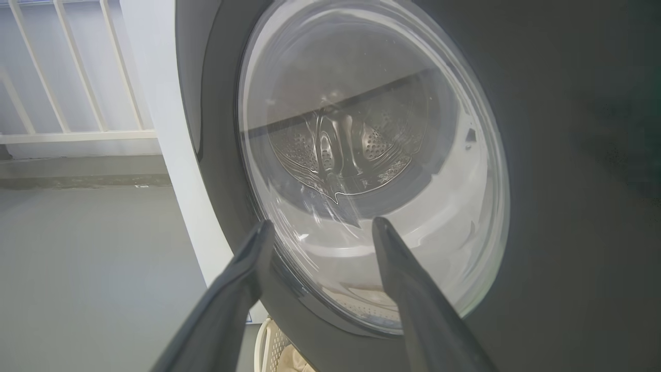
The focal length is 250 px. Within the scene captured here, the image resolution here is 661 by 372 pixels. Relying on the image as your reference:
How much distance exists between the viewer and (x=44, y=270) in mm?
707

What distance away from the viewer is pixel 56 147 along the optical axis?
3.767 feet

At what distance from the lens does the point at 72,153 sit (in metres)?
1.17

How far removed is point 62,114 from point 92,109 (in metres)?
0.14

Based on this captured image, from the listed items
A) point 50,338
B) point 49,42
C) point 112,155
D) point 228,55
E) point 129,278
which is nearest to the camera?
point 228,55

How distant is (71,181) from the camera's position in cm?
108.1

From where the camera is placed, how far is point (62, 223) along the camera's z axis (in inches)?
35.70

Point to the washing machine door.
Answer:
(372, 166)

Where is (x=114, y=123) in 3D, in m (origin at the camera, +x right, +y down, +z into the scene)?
(-0.936, -0.240, 1.096)

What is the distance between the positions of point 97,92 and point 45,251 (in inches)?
25.54

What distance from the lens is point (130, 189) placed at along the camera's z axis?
1.13 metres

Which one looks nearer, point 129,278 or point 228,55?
point 228,55

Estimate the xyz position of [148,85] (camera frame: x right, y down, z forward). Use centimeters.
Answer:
(-23.7, -12.3, 33.2)

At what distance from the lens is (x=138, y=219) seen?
3.085 feet

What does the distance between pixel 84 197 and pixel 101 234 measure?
1.185ft

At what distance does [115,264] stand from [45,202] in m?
0.66

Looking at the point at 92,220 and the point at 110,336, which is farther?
the point at 92,220

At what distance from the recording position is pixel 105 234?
0.86 m
